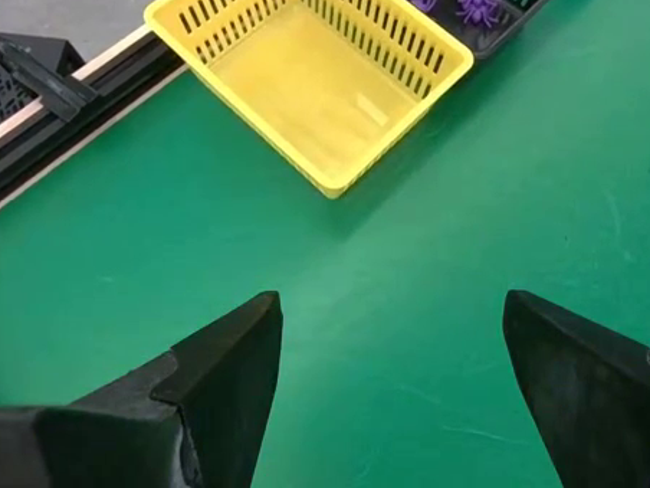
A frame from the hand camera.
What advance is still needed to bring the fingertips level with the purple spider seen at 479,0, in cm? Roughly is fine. around 27 centimeters
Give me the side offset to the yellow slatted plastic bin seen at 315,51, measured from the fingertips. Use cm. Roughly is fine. left by 3 centimeters
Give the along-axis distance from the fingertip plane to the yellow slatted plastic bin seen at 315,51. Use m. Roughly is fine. around 0.23 meters
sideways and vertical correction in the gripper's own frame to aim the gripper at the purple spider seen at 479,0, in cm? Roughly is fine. right by 8 centimeters, then up by 10 centimeters
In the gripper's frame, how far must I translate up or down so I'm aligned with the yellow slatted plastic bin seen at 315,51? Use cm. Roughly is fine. up by 6 centimeters
